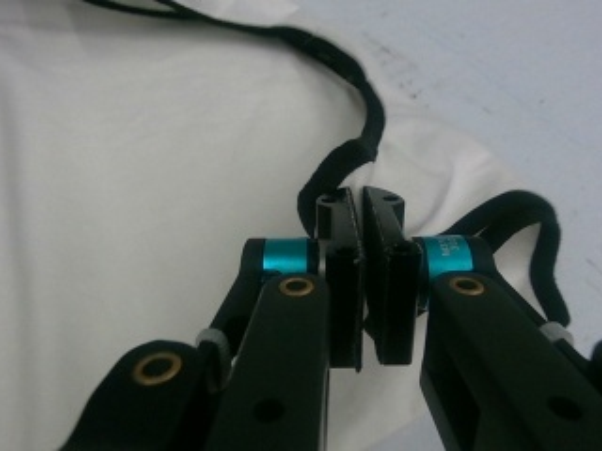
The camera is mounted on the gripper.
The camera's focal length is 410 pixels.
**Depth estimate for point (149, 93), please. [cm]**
around 22.4 cm

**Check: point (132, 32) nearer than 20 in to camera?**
yes

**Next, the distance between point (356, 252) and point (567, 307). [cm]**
around 12.5 cm

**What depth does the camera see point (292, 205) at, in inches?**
around 7.2 in

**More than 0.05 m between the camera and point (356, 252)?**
yes

